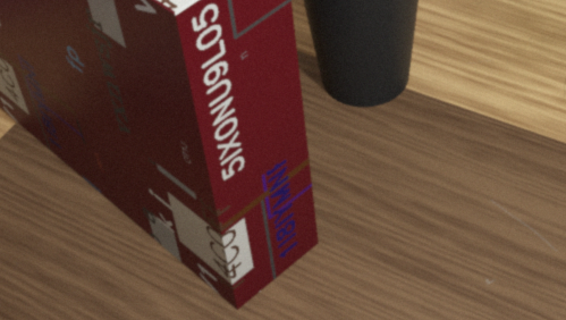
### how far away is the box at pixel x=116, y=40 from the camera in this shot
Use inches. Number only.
17.6

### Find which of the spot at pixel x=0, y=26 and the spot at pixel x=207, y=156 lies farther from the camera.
spot at pixel x=0, y=26

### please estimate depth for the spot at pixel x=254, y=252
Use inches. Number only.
20.1

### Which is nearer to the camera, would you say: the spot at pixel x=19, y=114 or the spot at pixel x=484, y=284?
spot at pixel x=484, y=284

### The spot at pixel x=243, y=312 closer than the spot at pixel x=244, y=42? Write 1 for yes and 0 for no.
0

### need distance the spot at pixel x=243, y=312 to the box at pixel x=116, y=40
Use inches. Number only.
6.0

